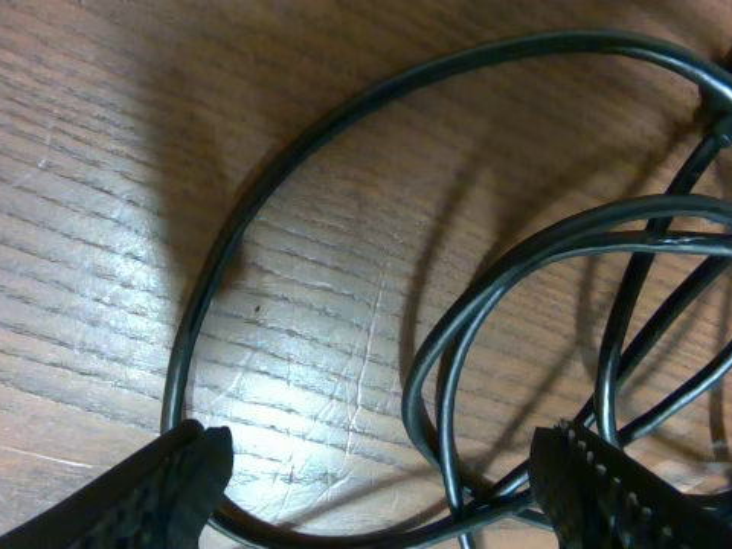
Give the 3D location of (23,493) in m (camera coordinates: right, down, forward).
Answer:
(-0.089, 0.057, 0.131)

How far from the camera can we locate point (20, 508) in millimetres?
133

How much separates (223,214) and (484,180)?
6.1 centimetres

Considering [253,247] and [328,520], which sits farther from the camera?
[328,520]

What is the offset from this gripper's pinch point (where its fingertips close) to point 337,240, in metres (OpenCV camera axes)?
(-0.009, -0.042, 0.022)

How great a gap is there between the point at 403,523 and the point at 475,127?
12.1 centimetres

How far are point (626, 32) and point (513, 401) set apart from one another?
0.10 metres

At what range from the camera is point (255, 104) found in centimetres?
10.4

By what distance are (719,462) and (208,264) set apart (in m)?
0.18

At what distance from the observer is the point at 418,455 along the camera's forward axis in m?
0.15

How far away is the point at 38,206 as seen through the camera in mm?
105

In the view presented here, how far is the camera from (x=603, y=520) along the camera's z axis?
75 mm

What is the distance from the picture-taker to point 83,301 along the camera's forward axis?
114 millimetres

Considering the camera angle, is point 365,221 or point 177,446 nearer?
point 177,446

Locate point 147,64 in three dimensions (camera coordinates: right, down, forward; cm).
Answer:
(-4.3, -4.1, 9.8)

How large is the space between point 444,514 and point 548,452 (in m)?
0.07

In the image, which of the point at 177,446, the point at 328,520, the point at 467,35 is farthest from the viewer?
the point at 328,520

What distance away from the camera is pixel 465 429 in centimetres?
14.5

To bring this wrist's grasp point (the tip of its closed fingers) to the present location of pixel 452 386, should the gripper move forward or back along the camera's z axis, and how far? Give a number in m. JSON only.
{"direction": "forward", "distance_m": 0.034}

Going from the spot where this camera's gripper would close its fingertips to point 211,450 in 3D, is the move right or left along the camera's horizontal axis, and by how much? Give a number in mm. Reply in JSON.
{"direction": "left", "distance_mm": 34}

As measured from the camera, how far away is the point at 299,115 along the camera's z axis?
0.346 feet

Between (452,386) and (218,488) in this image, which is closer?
(218,488)

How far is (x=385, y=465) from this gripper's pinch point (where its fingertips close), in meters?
0.06

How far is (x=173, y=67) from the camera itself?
3.89 inches

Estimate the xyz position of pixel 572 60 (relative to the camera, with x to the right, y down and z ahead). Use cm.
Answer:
(4.6, -4.8, 10.9)

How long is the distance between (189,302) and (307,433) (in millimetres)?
49

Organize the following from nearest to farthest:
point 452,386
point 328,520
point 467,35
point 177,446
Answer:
point 177,446
point 467,35
point 452,386
point 328,520
